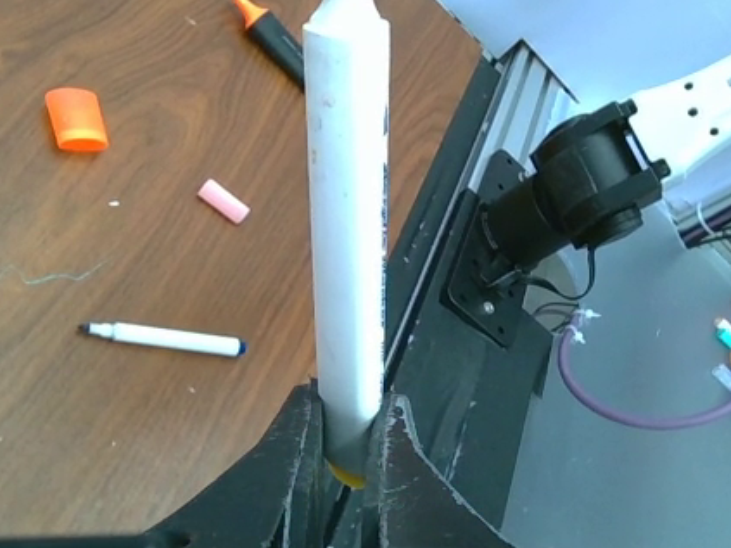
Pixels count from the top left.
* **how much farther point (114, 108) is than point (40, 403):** 92 mm.
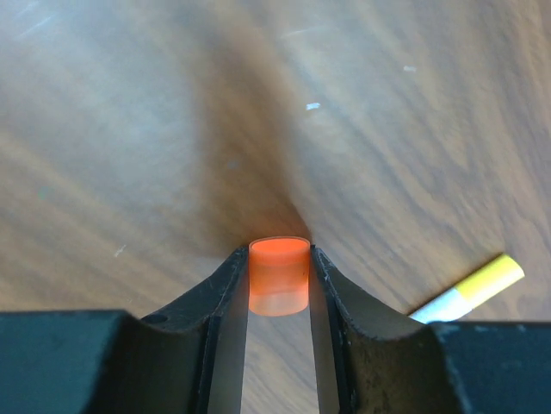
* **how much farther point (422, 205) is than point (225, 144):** 24 mm.
